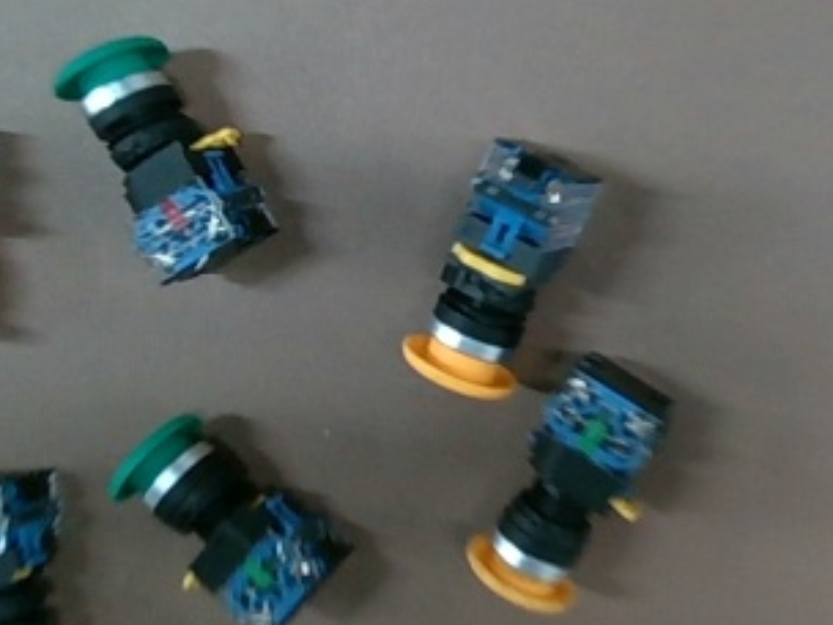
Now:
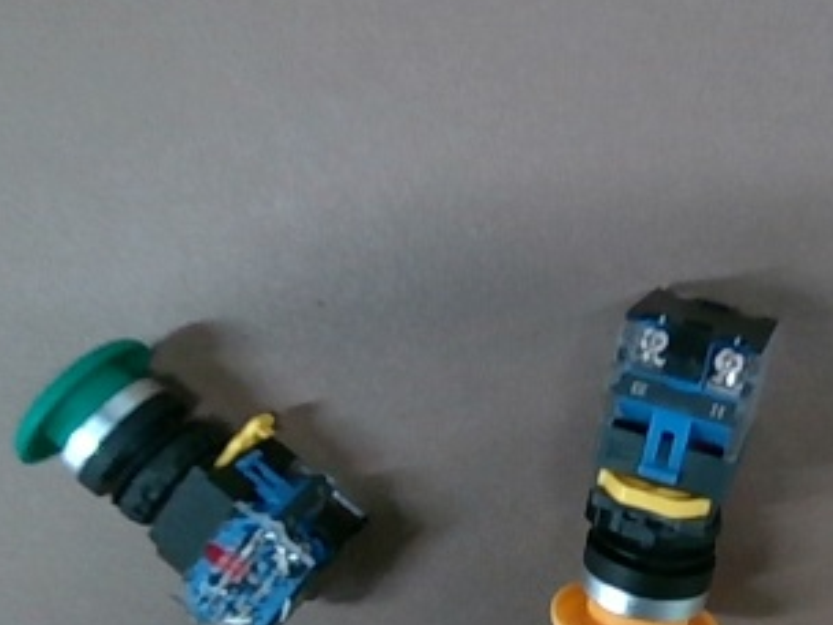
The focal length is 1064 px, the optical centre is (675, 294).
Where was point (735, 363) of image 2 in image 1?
[560, 189]
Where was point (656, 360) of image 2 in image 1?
[507, 174]
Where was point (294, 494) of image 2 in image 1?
[235, 191]
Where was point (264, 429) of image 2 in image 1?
[230, 138]
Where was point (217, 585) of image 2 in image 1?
[161, 228]
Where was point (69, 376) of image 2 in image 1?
[106, 49]
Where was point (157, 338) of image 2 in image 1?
[177, 48]
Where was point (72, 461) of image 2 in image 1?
[89, 107]
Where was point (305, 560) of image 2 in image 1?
[229, 233]
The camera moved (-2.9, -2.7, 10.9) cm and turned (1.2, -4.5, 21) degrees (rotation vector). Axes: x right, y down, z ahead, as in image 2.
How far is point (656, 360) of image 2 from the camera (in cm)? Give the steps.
Match in image 1: (507, 174)
Lens distortion: small
Corrected for the turn = (507, 174) rotated by (-1.2, 4.5, -21) degrees = (563, 249)
Shift in y = 249 - 360 = -111 px
Pixels from centre = 249 - 294 = -45 px
Depth = (focal length * move down - pixels from centre * move ahead) / shift = (1064 * (-2.7) - (-45) * 10.9) / (-111) = (-2872.8 - (-490.5)) / (-111) = -2382.3 / (-111) = 21.5 cm
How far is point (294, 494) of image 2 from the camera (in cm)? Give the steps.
Match in image 1: (235, 191)
Lens distortion: small
Corrected for the turn = (235, 191) rotated by (-1.2, 4.5, -21) degrees = (325, 360)
Shift in y = 360 - 494 = -134 px
Pixels from centre = 360 - 294 = 66 px
Depth = (focal length * move down - pixels from centre * move ahead) / shift = (1064 * (-2.7) - 66 * 10.9) / (-134) = (-2872.8 - 719.4) / (-134) = -3592.2 / (-134) = 26.8 cm
